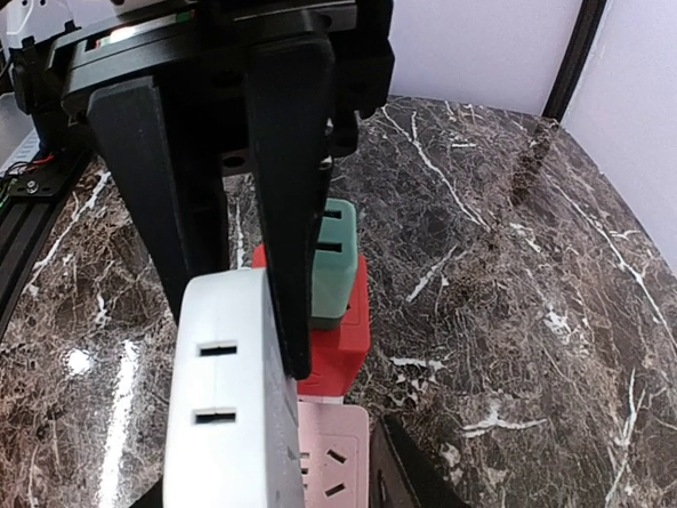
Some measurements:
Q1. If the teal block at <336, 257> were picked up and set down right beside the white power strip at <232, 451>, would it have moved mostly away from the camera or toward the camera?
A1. toward the camera

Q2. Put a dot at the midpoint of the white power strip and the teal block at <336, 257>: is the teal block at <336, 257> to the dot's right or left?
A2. right

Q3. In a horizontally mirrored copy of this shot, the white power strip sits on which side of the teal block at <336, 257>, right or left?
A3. right

